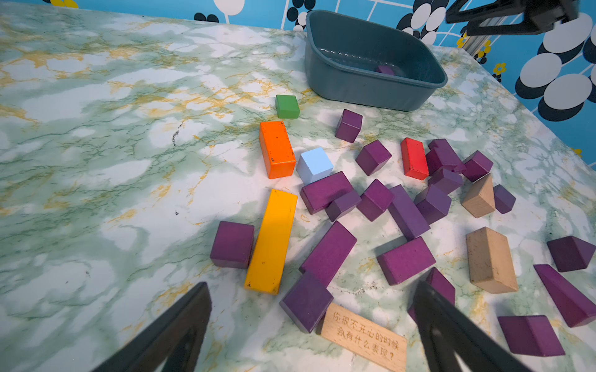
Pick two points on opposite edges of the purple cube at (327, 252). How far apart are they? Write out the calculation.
Real span ~ 2.9 cm
Edges: (317, 244), (342, 263)
Span in pixels = sqrt((342 - 317)**2 + (263 - 244)**2) = 31 px
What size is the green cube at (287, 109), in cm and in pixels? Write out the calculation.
Real span ~ 3.3 cm
Edges: (287, 95), (287, 118)
Span in pixels = 118 - 95 = 23 px
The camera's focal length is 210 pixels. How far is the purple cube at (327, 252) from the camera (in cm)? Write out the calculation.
Depth = focal length * real span / span in pixels = 210 * 2.9 / 31 = 19.6 cm
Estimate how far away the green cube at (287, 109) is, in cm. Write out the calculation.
Depth = focal length * real span / span in pixels = 210 * 3.3 / 23 = 30.1 cm
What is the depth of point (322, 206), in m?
0.236
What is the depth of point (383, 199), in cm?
23.8
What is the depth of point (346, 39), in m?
0.409
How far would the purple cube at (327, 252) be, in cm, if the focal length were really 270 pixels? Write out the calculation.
Depth = focal length * real span / span in pixels = 270 * 2.9 / 31 = 25.3 cm
